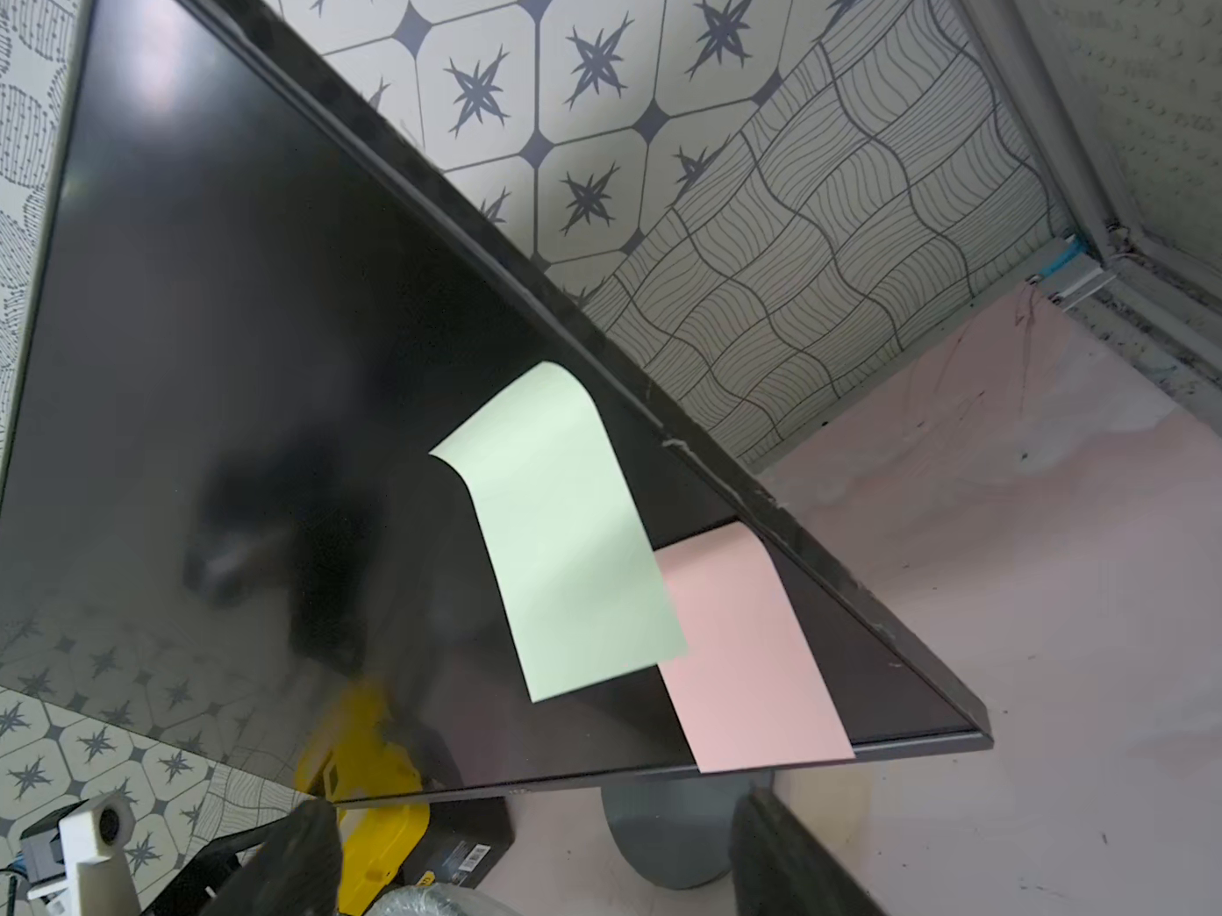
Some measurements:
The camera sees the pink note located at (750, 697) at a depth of 7.4 in.
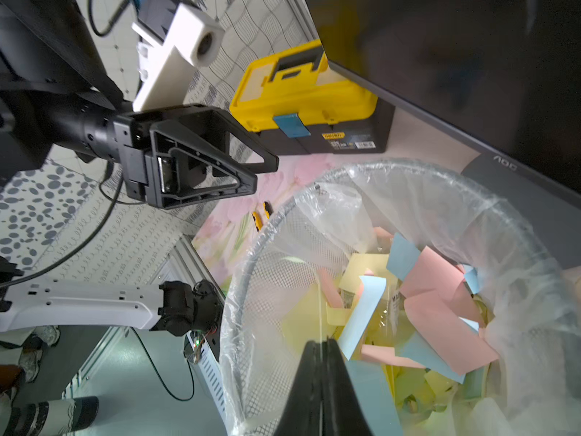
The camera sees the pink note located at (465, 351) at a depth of 8.4 in.
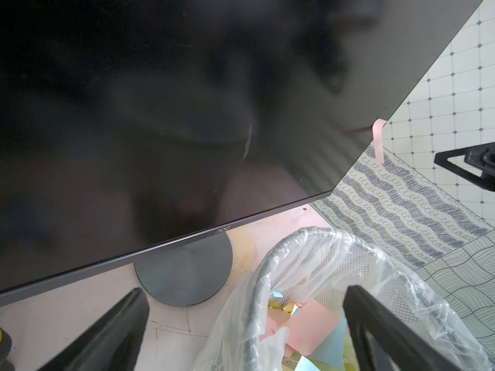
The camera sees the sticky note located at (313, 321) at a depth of 11.2 in.
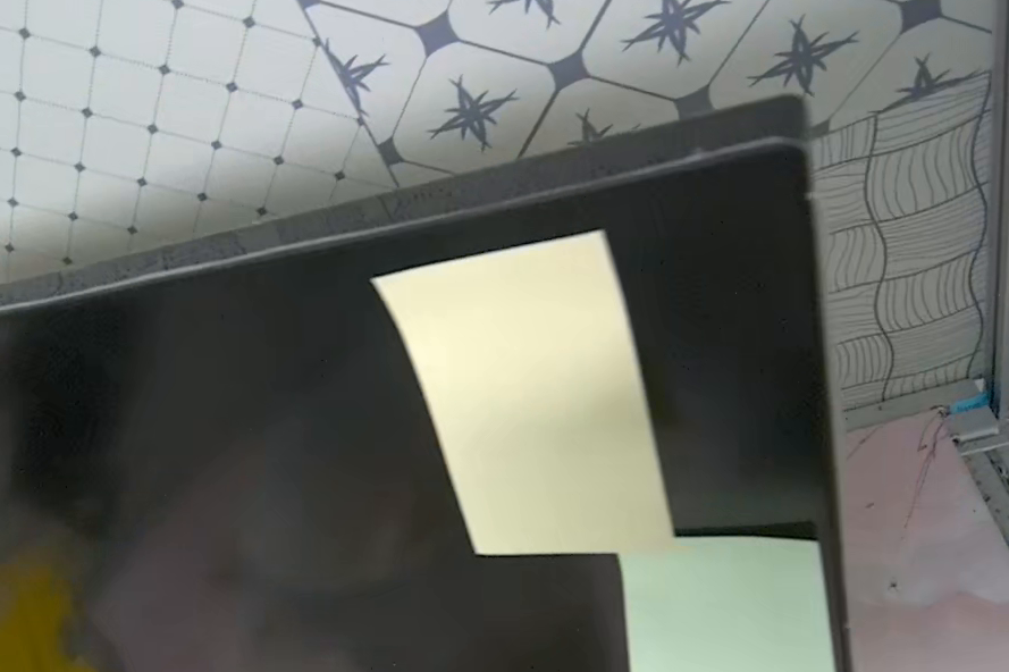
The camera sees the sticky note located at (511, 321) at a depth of 6.4 in.
